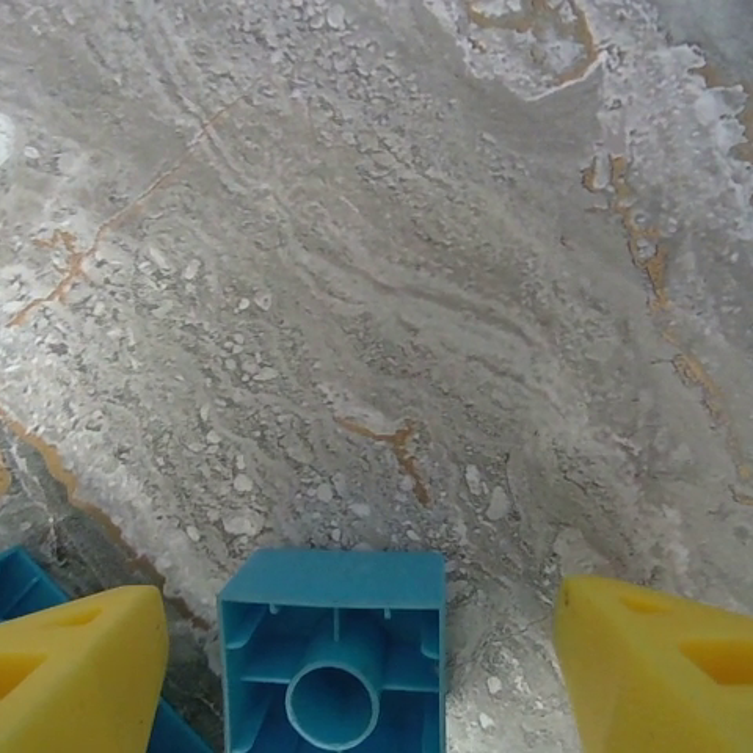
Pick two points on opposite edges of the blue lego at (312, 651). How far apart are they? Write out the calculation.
True span: about 3.1 cm
Edges: (223, 651), (443, 651)
Span in the image = 443 - 223 = 220 px
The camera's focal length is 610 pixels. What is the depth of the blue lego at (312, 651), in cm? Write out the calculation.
Depth = focal length * true span / span in the image = 610 * 3.1 / 220 = 8.6 cm
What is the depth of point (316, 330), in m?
0.104
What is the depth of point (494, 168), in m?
0.097
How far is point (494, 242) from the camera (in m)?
0.098
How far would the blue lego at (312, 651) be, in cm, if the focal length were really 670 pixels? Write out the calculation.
Depth = focal length * true span / span in the image = 670 * 3.1 / 220 = 9.4 cm
